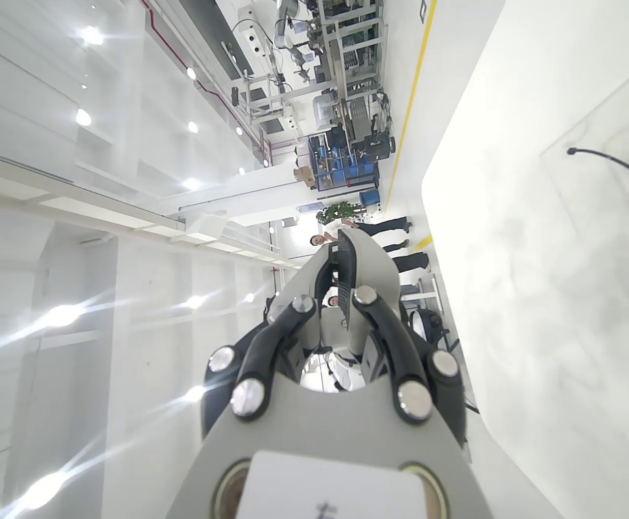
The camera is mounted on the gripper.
larger camera distance the spot at pixel [285, 69] or the spot at pixel [569, 469] = The spot at pixel [285, 69].
additional distance the spot at pixel [122, 89] beyond the spot at pixel [298, 455] = 3.8 metres.
depth of the spot at pixel [243, 205] = 5.6 metres.
the spot at pixel [593, 189] camera range = 0.2 metres.
the spot at pixel [357, 208] distance from lens = 5.9 metres.
3D distance between the spot at pixel [243, 205] and the spot at pixel [298, 455] = 6.1 metres.
distance between the spot at pixel [357, 208] and the spot at pixel [569, 469] = 5.8 metres.
